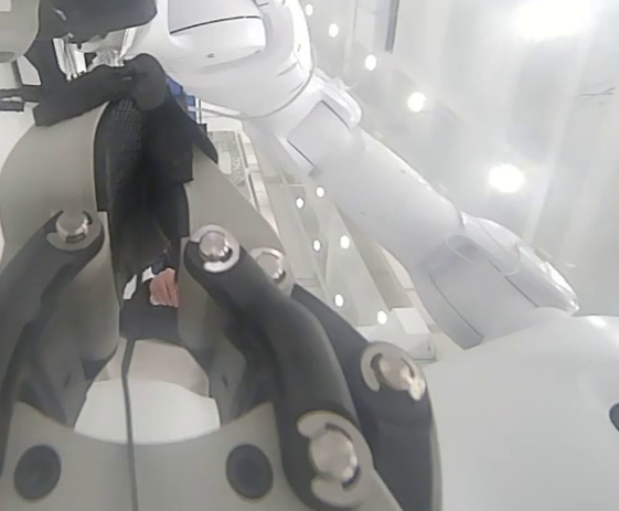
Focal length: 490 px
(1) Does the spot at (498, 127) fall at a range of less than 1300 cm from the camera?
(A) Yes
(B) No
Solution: (A)
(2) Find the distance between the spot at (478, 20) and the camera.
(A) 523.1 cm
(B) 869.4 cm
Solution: (A)
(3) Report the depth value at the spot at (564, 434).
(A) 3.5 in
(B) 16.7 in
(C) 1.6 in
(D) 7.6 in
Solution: (B)
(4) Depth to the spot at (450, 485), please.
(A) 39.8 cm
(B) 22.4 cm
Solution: (A)
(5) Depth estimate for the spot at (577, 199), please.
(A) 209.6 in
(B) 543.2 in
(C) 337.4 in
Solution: (A)
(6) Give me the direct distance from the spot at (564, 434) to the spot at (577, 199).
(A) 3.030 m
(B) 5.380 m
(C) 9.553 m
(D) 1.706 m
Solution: (B)
